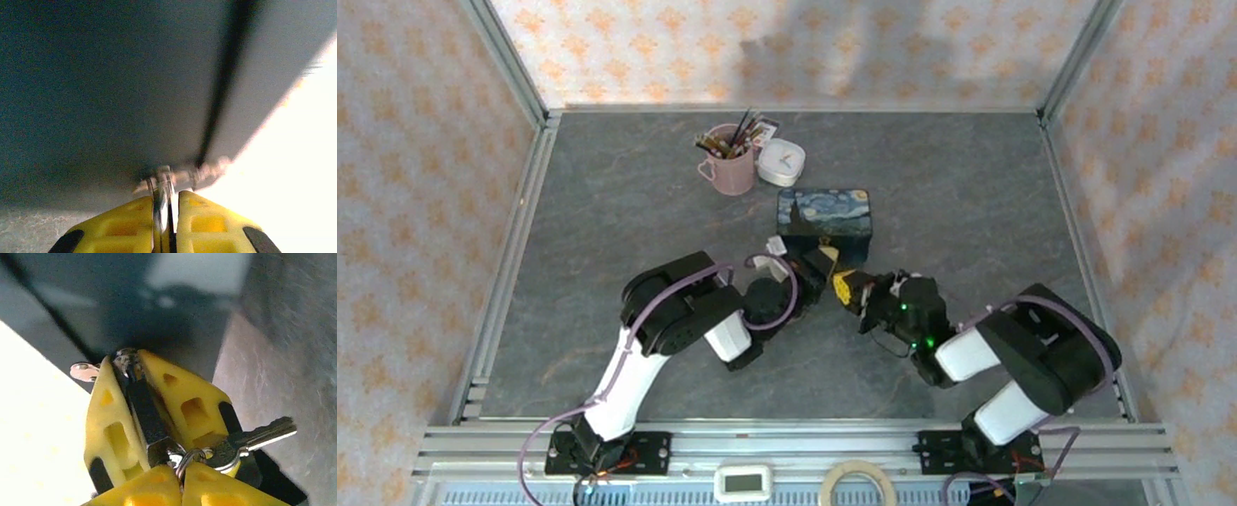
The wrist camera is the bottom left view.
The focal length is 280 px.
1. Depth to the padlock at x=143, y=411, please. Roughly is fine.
9 cm from the camera.
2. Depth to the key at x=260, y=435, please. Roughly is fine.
10 cm from the camera.
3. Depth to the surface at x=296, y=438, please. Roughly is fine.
18 cm from the camera.
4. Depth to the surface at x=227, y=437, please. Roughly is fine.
10 cm from the camera.
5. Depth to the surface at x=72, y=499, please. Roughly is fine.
75 cm from the camera.
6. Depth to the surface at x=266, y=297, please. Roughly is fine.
14 cm from the camera.
